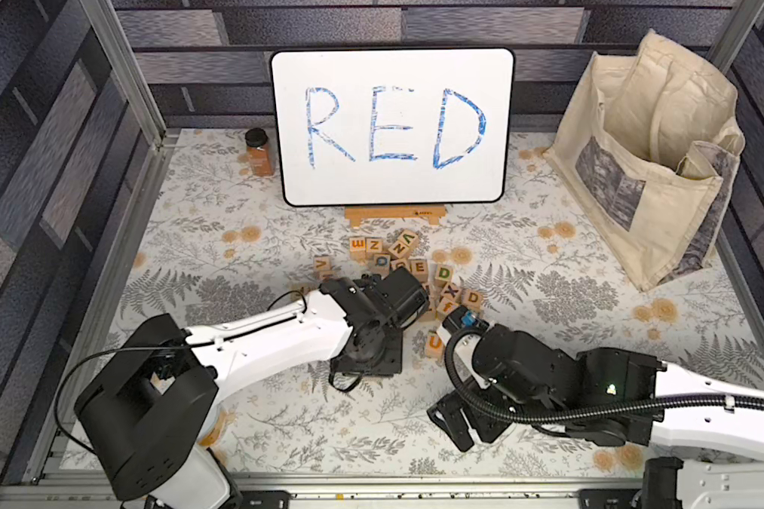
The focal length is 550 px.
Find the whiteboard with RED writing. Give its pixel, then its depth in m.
(355, 127), 0.979 m
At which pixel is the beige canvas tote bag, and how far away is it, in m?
(647, 141), 1.055 m
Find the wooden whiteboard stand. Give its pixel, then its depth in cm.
(355, 213), 104.7 cm
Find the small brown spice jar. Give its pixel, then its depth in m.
(259, 153), 1.100 m
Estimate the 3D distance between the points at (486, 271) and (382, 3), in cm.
54.1
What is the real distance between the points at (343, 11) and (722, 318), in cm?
87.9
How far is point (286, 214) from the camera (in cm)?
109.2
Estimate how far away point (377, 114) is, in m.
0.963
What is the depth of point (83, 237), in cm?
99.1
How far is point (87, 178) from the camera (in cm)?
100.9
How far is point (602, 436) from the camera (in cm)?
50.9
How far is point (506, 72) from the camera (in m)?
0.940
